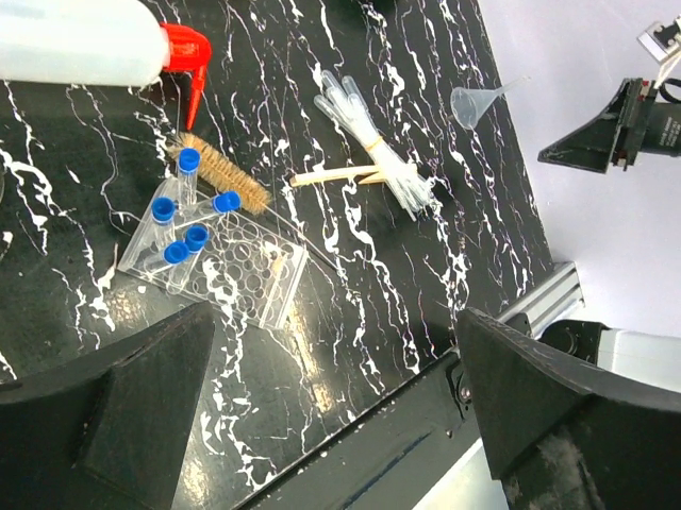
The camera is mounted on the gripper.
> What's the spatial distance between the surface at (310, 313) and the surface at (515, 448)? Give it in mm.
about 316 millimetres
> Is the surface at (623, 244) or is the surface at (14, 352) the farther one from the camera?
the surface at (623, 244)
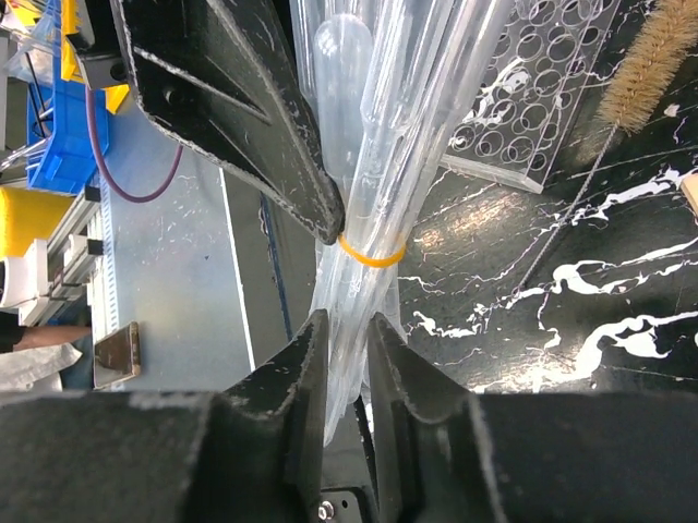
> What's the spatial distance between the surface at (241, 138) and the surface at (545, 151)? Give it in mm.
about 205 millimetres
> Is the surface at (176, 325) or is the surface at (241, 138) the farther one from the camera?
the surface at (176, 325)
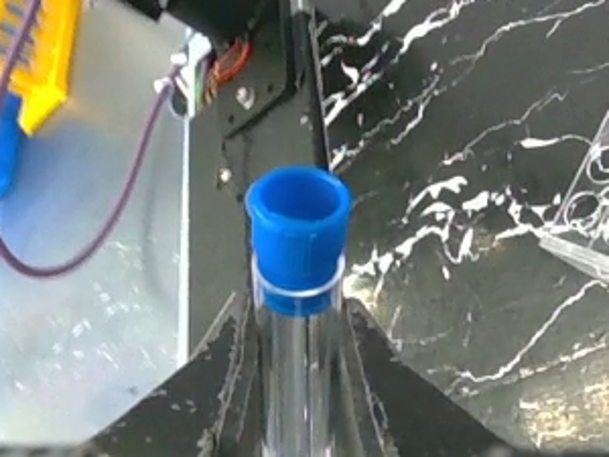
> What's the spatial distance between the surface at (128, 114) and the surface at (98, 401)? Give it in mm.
about 258 millimetres
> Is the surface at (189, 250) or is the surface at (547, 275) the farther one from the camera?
the surface at (189, 250)
